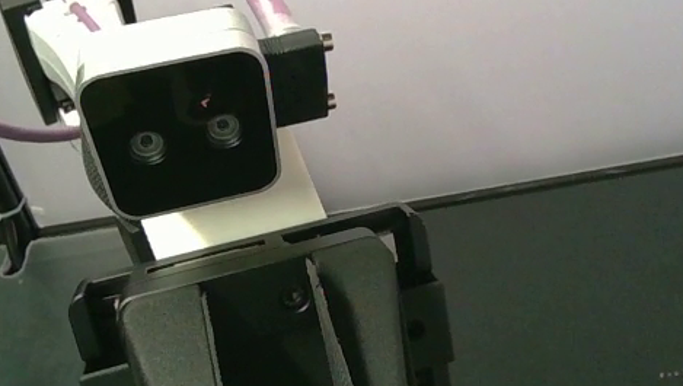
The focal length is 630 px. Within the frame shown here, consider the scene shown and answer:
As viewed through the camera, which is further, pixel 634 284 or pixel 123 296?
pixel 634 284

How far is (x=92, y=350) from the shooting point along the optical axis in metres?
0.167

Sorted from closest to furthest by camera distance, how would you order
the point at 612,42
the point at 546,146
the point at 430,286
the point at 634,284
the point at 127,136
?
the point at 127,136, the point at 430,286, the point at 634,284, the point at 612,42, the point at 546,146

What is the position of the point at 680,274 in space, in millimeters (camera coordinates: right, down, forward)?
(338, 81, 649)

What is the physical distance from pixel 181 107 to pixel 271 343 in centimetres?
6.6

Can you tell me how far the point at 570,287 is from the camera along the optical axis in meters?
0.646

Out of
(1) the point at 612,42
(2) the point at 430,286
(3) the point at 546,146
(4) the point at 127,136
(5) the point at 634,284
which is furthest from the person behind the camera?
(3) the point at 546,146

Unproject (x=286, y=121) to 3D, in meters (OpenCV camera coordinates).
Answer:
(-0.014, -0.018, 0.160)

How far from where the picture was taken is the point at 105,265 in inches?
27.78

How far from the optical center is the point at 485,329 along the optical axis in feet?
2.008

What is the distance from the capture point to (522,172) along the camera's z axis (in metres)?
0.826

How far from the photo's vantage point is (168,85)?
133mm

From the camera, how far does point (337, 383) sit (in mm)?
142

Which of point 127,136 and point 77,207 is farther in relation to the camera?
point 77,207

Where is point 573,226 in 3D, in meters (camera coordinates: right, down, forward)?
(0.255, 0.036, 0.713)

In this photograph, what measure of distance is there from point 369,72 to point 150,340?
0.582m

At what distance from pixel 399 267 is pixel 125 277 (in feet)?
0.250

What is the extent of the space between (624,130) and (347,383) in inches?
30.56

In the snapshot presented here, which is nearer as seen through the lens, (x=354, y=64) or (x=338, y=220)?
(x=338, y=220)

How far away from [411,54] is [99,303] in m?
0.574

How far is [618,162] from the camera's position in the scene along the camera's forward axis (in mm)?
848

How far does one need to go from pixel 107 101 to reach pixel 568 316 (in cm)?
57.2

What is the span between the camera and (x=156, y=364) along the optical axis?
0.140 metres
